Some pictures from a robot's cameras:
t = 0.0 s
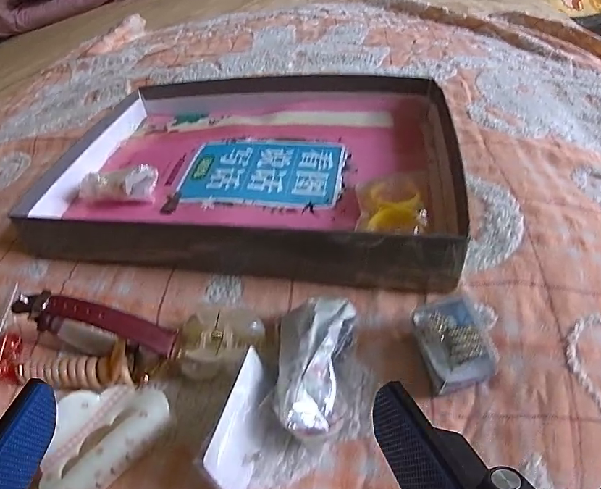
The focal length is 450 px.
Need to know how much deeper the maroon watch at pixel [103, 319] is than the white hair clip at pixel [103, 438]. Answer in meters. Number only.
0.04
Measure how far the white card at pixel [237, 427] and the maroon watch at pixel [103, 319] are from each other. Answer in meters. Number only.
0.09
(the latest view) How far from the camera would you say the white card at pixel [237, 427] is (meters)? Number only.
0.17
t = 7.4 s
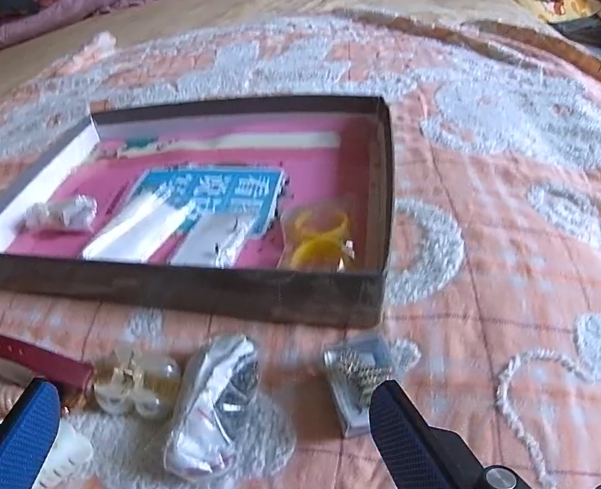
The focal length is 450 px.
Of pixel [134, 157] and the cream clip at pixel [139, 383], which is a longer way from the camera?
pixel [134, 157]
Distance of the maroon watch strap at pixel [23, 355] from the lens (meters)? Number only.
0.20
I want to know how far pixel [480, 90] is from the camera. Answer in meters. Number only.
0.47
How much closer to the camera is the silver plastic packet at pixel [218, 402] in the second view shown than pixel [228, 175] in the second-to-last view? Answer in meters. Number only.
0.15
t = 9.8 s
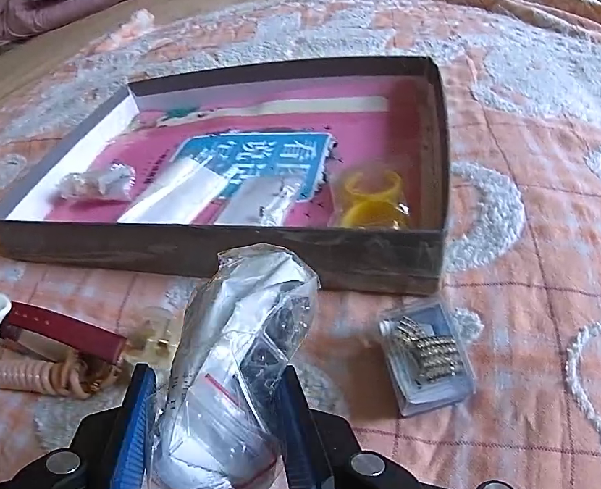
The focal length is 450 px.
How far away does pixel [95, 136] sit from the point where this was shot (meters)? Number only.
0.38
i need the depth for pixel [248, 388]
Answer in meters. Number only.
0.10
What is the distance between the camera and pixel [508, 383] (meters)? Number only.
0.17
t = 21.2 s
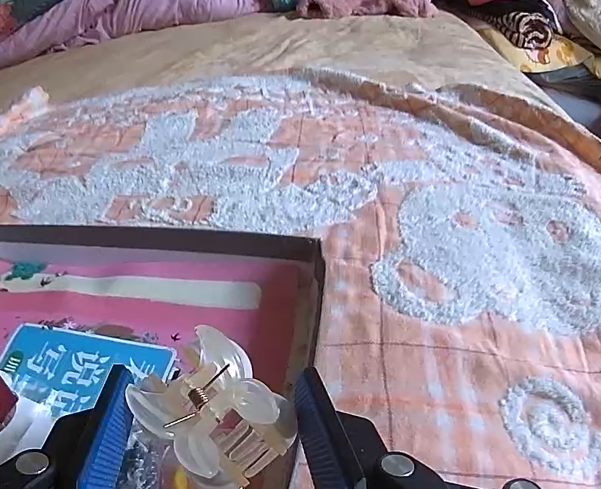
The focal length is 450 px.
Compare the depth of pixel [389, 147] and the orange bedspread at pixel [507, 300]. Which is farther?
pixel [389, 147]
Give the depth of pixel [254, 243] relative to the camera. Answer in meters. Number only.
0.30
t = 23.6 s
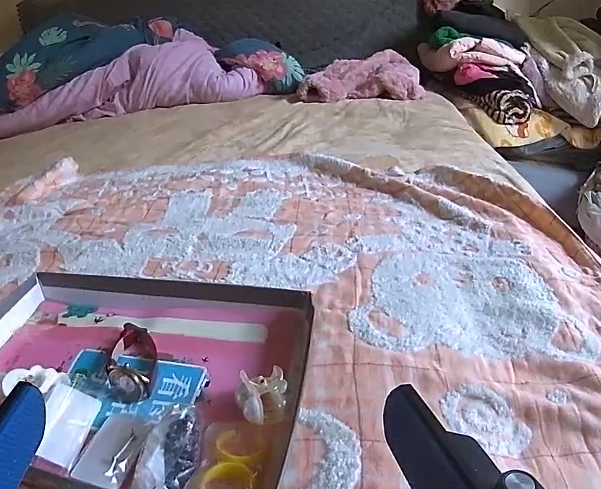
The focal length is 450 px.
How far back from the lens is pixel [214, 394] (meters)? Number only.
0.33
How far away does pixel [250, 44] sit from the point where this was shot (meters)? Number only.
1.51
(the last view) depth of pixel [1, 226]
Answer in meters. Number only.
0.62
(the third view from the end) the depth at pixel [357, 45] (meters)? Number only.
0.48
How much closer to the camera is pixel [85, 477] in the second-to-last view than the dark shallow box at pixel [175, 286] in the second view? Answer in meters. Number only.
0.17
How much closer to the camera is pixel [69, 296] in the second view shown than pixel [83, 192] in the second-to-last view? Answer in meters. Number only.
0.15
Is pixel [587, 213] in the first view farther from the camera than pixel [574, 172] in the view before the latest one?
Nope.
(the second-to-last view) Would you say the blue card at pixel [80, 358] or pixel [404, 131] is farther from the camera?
pixel [404, 131]
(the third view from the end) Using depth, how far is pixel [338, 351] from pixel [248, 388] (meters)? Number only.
0.11
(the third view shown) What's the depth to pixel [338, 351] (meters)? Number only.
0.20
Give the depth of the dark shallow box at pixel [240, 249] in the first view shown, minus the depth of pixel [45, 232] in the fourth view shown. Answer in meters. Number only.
-0.07
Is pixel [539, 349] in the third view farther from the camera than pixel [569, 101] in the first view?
Nope.
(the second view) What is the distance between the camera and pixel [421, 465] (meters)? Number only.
0.09
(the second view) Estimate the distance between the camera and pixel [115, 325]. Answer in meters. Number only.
0.25
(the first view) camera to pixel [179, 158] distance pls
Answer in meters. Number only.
0.37
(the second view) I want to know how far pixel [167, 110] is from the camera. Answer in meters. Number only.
0.42
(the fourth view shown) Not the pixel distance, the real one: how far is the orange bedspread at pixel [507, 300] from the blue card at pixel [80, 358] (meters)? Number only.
0.29
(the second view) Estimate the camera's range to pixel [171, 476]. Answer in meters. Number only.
0.18
